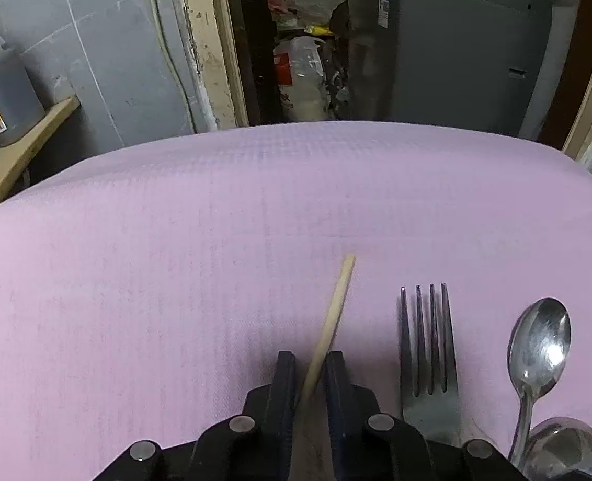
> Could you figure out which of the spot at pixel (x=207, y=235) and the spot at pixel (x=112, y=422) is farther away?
The spot at pixel (x=207, y=235)
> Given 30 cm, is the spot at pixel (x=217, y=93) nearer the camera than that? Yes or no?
No
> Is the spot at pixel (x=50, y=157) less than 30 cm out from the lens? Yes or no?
No
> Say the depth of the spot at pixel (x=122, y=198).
15.6 cm
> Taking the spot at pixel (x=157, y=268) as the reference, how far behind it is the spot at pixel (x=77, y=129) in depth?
30.0 cm
